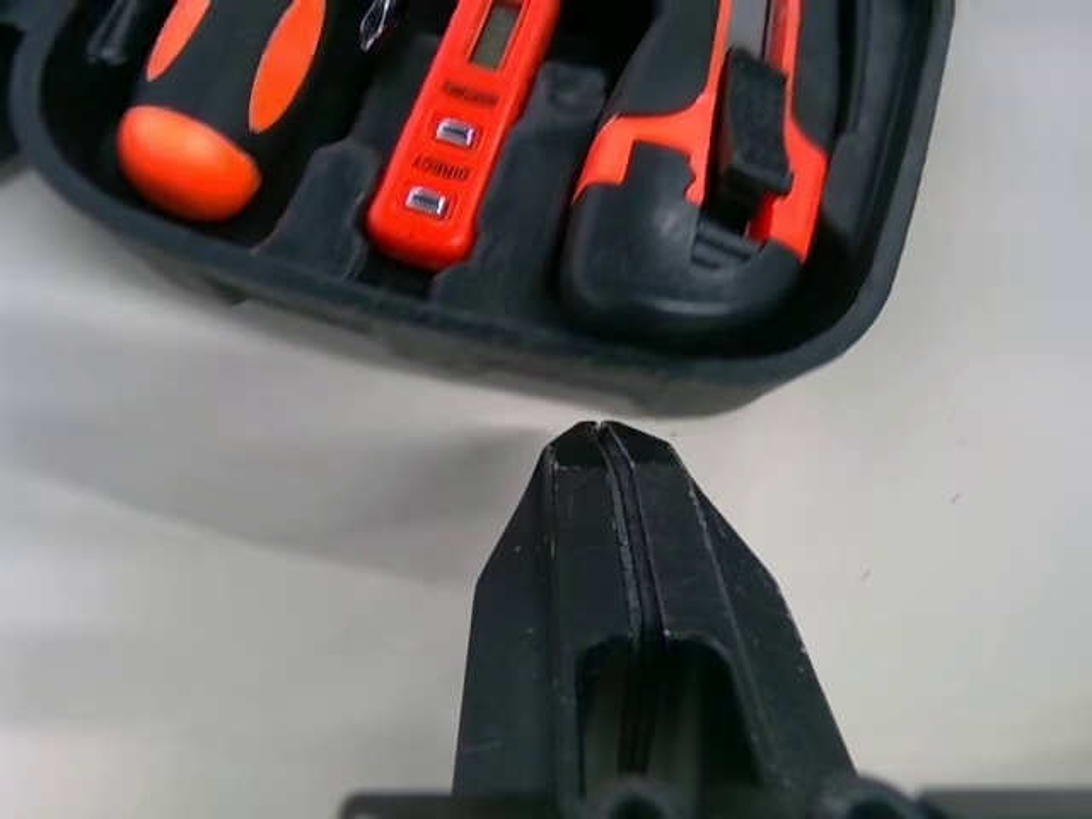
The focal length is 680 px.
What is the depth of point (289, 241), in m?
0.110
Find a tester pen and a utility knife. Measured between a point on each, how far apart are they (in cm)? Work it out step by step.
Tester pen: at (464, 118), depth ~ 11.9 cm
Utility knife: at (683, 154), depth ~ 10.9 cm
Gap across the image ~ 3.8 cm
Depth gap = 11.9 - 10.9 = 1.0 cm
Distance = sqrt(gap across the image**2 + depth gap**2) = sqrt(3.8**2 + 1.0**2) = 3.9 cm
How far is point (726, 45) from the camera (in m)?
0.121
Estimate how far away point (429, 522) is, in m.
0.107
